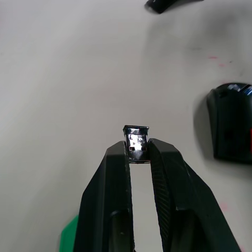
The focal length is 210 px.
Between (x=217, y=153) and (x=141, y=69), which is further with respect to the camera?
(x=141, y=69)

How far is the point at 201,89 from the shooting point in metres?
0.248

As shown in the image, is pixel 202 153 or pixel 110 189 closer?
pixel 110 189

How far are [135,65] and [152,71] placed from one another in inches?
1.13

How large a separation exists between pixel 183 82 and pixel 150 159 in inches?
7.38

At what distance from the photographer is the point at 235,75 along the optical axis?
0.258 metres

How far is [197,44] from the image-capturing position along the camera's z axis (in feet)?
1.002

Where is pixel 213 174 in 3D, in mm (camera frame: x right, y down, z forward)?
(79, 43, 187)

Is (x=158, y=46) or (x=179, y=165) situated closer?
(x=179, y=165)

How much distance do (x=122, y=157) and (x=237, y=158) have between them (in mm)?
137

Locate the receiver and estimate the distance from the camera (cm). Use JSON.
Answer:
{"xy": [138, 144], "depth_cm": 9.9}

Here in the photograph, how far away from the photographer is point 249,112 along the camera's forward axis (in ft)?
0.626

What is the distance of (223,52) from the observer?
288mm

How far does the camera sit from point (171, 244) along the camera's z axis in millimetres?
67

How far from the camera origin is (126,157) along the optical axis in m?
0.078

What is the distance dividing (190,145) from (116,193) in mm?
157

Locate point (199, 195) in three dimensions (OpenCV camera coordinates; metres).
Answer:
(0.023, 0.022, 0.064)

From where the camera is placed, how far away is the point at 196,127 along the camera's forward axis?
0.217 m
